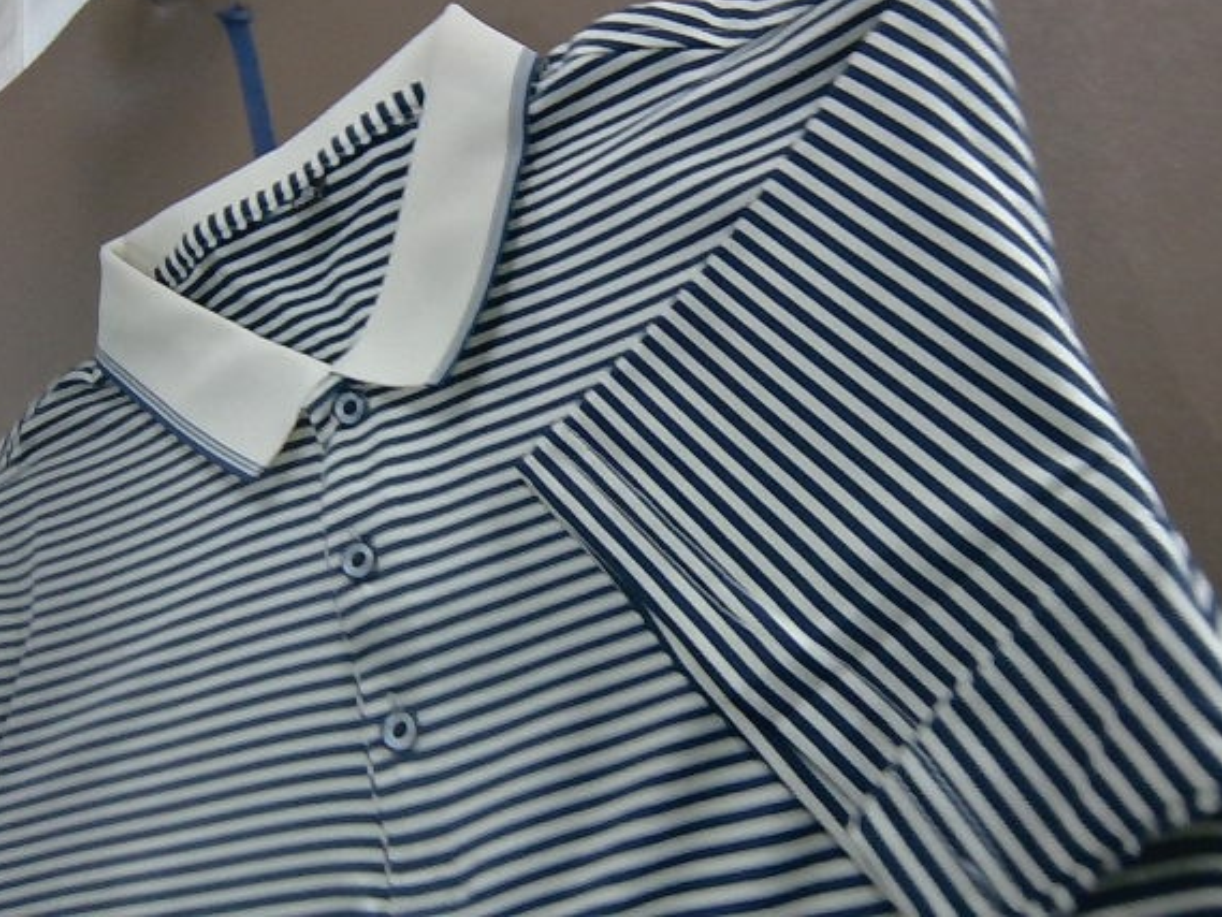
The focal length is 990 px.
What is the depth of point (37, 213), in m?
0.43
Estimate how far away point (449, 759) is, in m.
0.27
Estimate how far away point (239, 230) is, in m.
0.35
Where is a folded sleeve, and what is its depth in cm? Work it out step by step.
Pixel: (909, 510)
Edges: (642, 609), (1118, 417)
Size in pixels = sqrt((1118 - 642)^2 + (609 - 417)^2) = 513 px
Actual size: about 12.1 cm
Depth = focal length * actual size / size in pixels = 990 * 12.1 / 513 = 23.4 cm
